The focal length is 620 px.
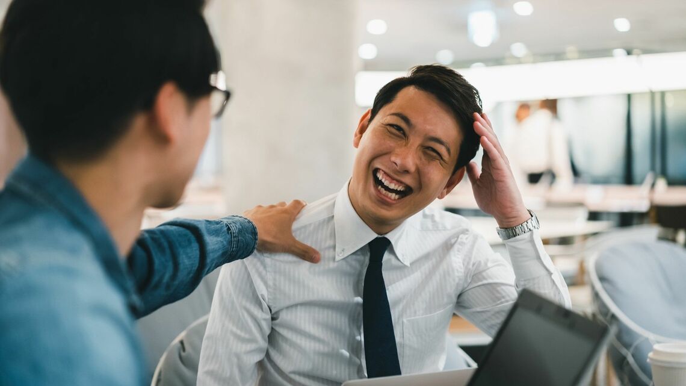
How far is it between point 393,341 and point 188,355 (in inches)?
20.9

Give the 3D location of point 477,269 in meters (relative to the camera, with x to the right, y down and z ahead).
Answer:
(0.32, 0.18, 1.50)

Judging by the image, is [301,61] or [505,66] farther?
[505,66]

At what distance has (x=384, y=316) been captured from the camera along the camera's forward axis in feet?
4.46

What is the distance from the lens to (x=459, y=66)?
1135 cm

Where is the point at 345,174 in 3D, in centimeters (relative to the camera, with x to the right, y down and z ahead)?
(2, -11, 373)

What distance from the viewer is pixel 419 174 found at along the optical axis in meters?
1.37

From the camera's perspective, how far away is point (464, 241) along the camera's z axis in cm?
153

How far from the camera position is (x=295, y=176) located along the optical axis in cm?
365

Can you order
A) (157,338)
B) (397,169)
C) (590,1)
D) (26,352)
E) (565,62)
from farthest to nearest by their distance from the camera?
(565,62)
(590,1)
(157,338)
(397,169)
(26,352)

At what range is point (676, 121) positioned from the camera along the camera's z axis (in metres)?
10.6

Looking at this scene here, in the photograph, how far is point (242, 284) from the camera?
1.38 meters

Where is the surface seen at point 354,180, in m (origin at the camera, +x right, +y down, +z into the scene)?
(0.03, -0.03, 1.46)

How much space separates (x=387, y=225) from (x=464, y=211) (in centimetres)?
848

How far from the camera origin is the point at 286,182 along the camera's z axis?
3.66 metres

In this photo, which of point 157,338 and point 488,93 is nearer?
point 157,338

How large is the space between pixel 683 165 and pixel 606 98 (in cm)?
167

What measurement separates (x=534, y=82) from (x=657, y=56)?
1939mm

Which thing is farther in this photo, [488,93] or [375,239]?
[488,93]

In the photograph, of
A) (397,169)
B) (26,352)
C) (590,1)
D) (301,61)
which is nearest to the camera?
(26,352)

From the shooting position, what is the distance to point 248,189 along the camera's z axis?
377 centimetres

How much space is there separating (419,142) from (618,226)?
886 cm

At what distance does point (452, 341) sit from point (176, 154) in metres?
1.25
